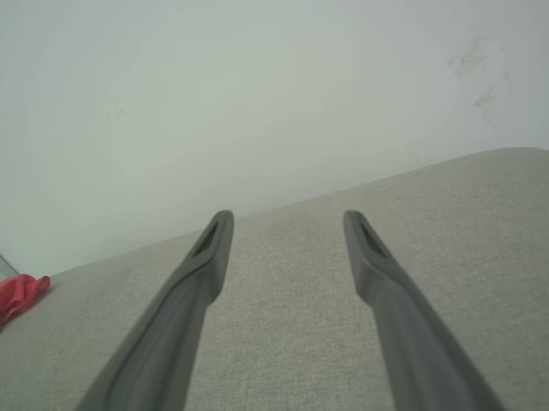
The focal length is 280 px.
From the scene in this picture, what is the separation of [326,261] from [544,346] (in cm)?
19.1

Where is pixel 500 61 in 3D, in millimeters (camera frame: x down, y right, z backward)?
(-288, 452, -520)

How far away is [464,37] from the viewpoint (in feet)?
1.665

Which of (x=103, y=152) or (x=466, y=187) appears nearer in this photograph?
(x=466, y=187)

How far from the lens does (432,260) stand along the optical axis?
10.56 inches

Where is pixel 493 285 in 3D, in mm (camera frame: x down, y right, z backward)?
(68, 186, -225)

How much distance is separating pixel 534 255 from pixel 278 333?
24.2 cm

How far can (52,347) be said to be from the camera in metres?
0.361

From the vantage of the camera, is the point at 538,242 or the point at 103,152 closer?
the point at 538,242

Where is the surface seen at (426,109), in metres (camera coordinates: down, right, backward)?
(-0.204, 0.325, -0.574)

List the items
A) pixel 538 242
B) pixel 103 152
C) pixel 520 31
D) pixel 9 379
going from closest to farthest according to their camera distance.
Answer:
pixel 538 242, pixel 9 379, pixel 520 31, pixel 103 152

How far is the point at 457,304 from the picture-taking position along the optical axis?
222 millimetres

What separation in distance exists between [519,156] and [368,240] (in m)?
0.448

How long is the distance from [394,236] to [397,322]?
271 mm

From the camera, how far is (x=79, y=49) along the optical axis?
58.5 cm

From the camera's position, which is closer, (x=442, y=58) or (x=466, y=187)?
(x=466, y=187)

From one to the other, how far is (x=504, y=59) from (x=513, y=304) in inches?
21.76

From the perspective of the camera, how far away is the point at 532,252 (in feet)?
0.781

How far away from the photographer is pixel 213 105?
24.08 inches

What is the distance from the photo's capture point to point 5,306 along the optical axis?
18.87 inches

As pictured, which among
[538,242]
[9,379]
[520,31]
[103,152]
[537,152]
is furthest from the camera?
[103,152]

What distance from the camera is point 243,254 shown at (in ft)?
1.279

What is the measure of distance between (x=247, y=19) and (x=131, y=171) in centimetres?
44.6
